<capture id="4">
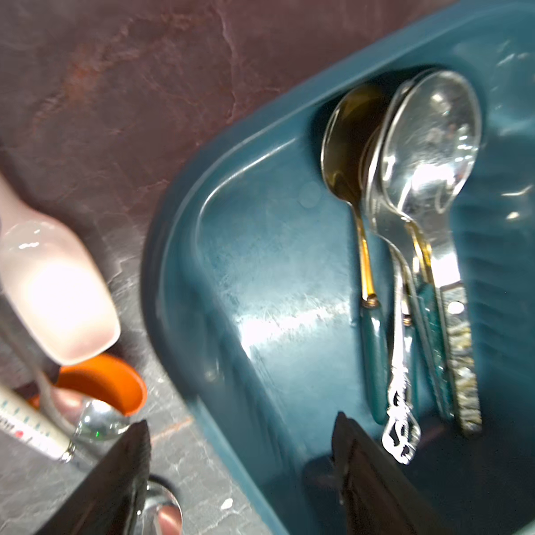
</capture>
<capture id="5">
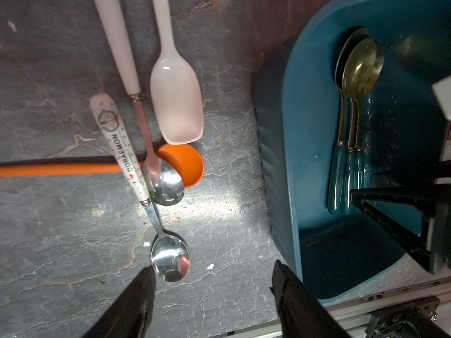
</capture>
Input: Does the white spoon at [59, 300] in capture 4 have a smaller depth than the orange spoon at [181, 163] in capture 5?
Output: Yes
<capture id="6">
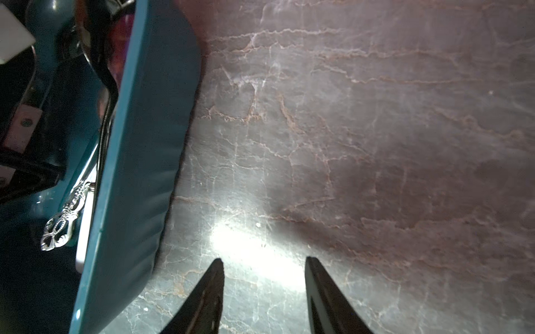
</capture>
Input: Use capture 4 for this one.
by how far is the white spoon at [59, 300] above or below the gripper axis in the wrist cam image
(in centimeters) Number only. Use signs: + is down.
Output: -1.7
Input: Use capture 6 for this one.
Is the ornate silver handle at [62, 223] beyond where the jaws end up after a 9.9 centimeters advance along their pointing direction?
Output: No
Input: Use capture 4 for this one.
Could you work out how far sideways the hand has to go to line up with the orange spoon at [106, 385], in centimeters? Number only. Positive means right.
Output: -6.7
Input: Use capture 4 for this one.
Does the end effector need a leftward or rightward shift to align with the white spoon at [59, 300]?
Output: left
